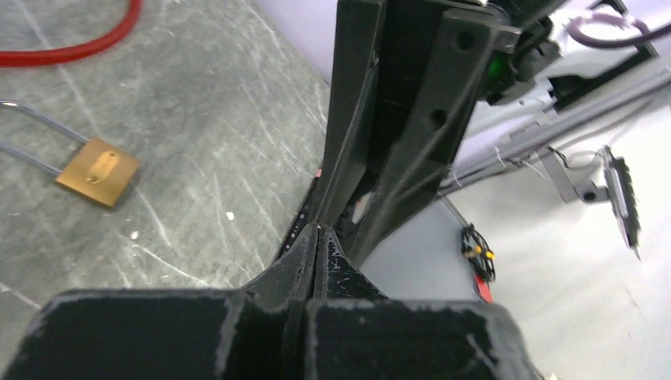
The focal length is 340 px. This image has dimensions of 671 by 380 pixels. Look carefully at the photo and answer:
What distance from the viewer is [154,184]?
13.49 inches

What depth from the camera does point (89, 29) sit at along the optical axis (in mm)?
365

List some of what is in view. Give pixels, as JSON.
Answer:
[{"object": "red cable", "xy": [71, 49]}]

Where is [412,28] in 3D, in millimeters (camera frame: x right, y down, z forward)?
(34, -71, 147)

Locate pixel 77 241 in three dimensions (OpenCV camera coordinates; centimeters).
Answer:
(-20.9, 4.0, 27.4)

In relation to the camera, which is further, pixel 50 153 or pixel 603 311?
pixel 603 311

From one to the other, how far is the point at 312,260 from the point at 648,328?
158.1 cm

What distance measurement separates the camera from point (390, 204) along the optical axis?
16.3cm

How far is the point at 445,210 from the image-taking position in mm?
892

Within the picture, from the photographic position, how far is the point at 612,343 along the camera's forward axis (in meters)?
1.211

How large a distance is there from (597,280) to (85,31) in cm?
139.9

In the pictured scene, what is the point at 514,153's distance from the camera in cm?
74.1

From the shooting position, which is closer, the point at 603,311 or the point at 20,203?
the point at 20,203

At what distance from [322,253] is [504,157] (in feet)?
2.478

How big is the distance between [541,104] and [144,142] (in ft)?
1.586

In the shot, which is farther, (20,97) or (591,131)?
(591,131)

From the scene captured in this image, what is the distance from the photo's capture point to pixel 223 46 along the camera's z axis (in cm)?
51.9

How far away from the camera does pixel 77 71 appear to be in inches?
13.22
